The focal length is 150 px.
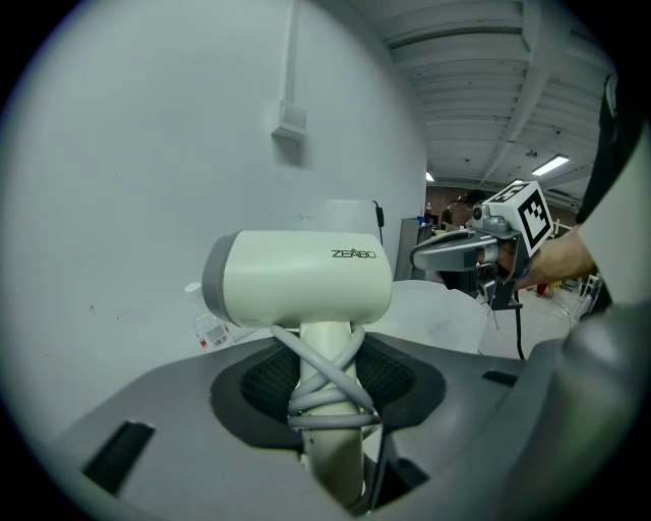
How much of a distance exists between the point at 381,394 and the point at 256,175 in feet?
1.415

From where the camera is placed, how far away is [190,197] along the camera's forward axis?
0.239 metres

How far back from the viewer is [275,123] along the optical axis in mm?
292

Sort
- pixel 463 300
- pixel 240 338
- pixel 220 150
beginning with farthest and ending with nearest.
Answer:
pixel 463 300, pixel 240 338, pixel 220 150

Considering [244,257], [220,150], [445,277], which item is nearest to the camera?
[244,257]

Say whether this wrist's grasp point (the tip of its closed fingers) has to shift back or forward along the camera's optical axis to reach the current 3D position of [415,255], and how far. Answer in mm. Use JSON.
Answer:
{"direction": "forward", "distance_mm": 65}

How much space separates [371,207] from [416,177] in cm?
134.8

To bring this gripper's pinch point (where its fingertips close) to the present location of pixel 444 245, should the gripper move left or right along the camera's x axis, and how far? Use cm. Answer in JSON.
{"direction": "right", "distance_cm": 13.8}

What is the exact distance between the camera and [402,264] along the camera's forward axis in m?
1.210

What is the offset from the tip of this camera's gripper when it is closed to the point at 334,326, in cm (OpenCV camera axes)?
(-0.3, -1.3, -2.1)

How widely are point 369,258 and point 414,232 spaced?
3.977 ft

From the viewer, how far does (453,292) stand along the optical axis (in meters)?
0.606

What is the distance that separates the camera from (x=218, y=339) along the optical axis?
0.778ft

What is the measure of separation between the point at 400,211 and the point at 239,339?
122.8cm

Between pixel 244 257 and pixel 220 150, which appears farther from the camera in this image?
pixel 220 150

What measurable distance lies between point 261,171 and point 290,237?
1.113 feet

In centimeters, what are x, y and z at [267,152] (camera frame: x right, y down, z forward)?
(-14.8, -27.2, 32.6)

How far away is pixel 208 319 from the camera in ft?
0.738

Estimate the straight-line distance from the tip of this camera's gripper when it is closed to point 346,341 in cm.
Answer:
2.7

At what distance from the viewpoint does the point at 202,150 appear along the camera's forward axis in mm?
225

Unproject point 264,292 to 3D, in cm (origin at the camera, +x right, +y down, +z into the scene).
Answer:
(-3.5, 1.9, 8.3)

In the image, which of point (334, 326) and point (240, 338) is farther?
point (240, 338)

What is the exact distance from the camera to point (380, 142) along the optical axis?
687 millimetres

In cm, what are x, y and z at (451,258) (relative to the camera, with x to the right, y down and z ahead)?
(14.5, -0.1, 14.9)

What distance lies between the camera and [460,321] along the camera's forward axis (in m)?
0.425

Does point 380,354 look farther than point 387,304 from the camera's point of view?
No

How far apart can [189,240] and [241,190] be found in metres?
0.160
